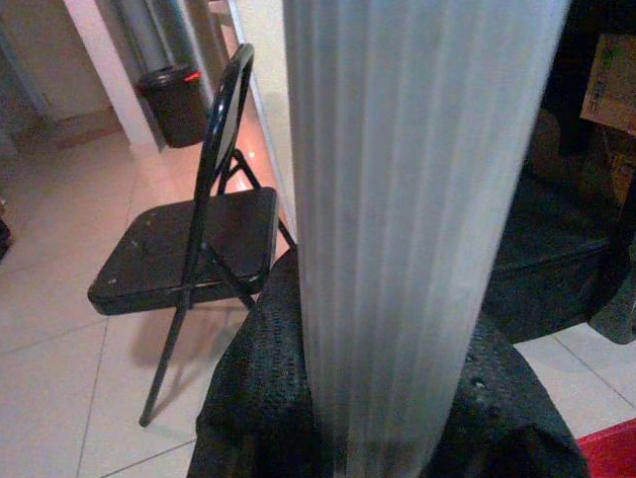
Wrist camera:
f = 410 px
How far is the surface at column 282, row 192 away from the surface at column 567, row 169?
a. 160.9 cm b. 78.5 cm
b

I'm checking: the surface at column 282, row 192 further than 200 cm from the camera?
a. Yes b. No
b

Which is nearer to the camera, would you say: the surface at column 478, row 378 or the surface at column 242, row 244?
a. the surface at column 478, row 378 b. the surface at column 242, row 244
a

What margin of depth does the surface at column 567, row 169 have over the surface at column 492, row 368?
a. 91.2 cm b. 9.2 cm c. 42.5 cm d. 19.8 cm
a

